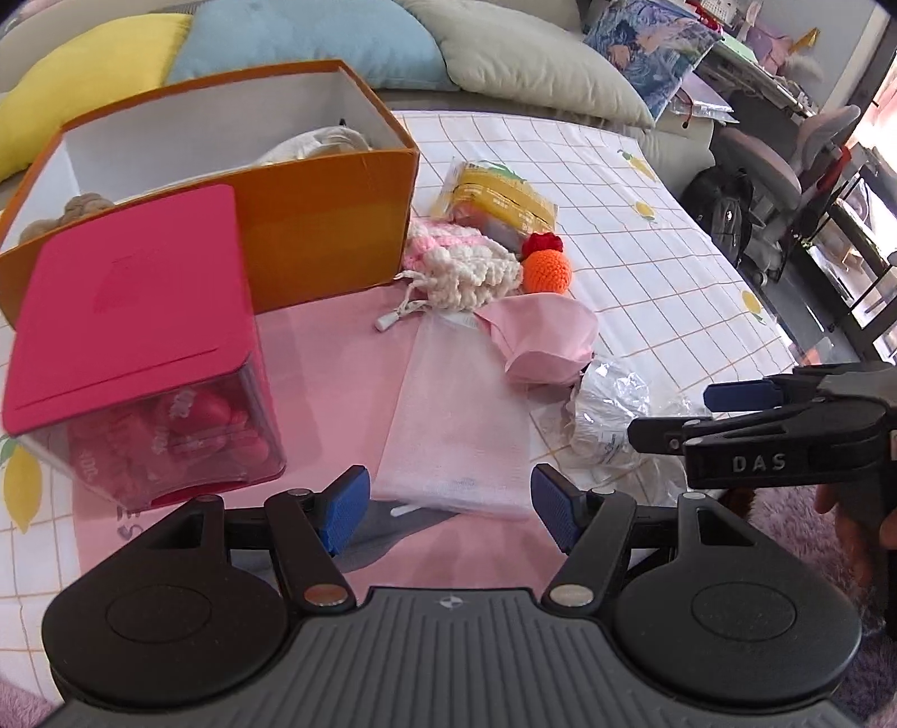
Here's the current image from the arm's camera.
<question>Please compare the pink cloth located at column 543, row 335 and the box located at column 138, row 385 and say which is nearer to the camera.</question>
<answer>The box sits closer.</answer>
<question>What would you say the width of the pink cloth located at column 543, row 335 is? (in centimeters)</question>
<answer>7.2 cm wide.</answer>
